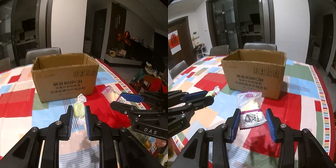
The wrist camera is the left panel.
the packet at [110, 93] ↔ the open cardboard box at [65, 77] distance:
157 millimeters
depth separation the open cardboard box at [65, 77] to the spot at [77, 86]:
42 millimeters
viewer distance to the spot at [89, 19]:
2709 millimeters
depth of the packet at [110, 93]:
163 millimeters
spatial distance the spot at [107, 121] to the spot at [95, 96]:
129 millimeters
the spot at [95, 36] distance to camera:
2929 millimeters
